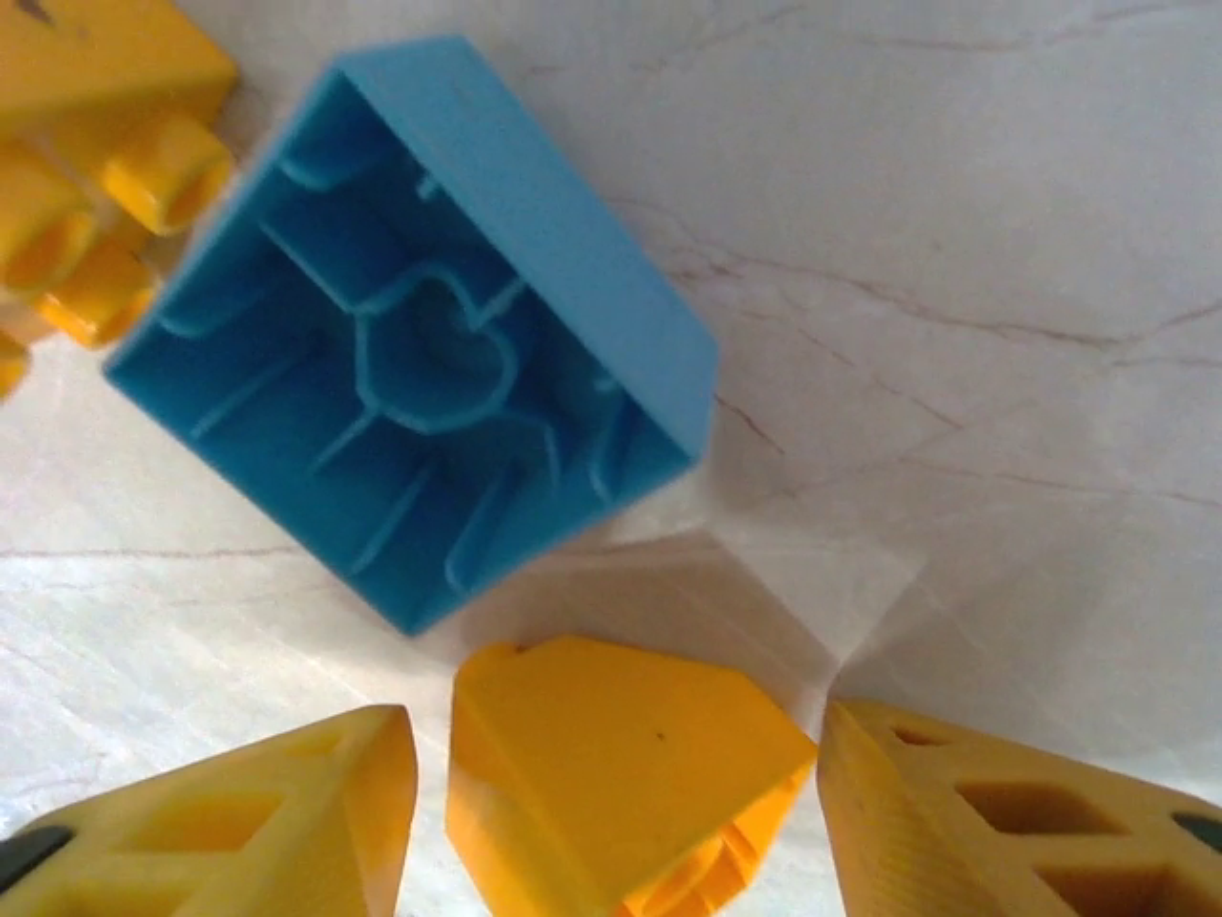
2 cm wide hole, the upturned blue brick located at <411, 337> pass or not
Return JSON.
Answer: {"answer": false}
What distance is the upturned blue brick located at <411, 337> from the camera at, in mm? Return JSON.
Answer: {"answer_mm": 64}
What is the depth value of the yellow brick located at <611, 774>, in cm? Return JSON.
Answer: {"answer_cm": 7.6}
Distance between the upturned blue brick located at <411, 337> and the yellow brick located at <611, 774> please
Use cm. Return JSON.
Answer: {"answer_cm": 4.7}
